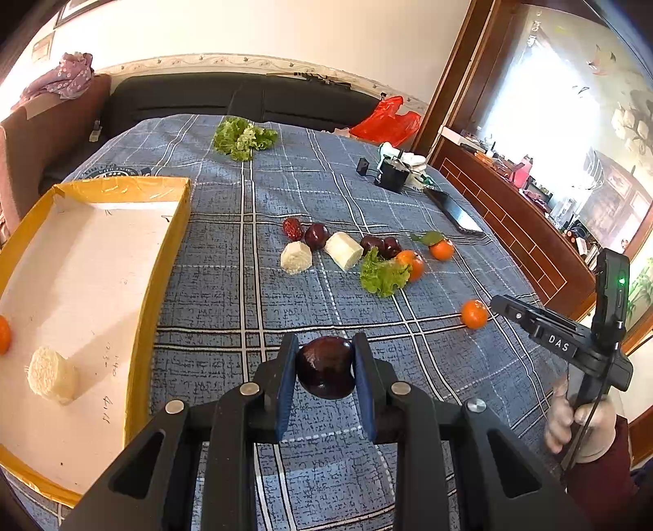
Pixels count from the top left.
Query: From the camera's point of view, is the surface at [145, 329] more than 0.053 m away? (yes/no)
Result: yes
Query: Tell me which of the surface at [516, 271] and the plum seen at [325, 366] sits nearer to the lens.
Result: plum seen at [325, 366]
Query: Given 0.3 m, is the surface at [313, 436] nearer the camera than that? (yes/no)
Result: yes
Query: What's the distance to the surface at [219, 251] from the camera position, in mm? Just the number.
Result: 239
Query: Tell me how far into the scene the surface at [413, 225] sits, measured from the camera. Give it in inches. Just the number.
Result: 15.5
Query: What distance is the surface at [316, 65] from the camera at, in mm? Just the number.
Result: 1221
